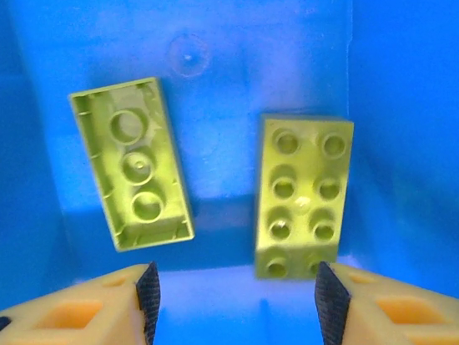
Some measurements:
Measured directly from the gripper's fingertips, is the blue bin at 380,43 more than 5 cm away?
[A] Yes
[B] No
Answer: A
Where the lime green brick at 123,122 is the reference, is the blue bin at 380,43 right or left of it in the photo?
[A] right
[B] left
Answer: A
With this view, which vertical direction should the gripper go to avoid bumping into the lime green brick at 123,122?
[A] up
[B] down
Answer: B
